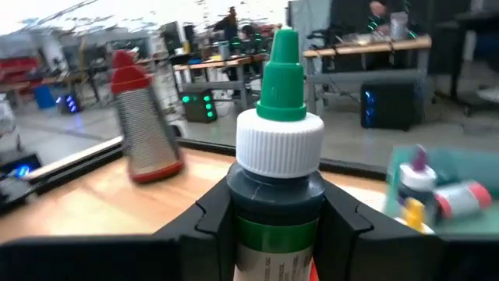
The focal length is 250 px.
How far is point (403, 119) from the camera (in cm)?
251.6
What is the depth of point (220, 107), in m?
4.34
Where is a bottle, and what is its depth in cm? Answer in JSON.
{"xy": [276, 183], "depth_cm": 7.8}
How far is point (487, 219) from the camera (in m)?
0.30
